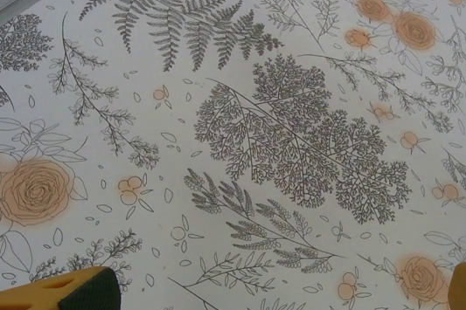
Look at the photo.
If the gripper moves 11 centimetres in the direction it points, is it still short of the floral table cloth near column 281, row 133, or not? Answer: Yes.
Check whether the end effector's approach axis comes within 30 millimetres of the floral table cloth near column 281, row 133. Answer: Yes.
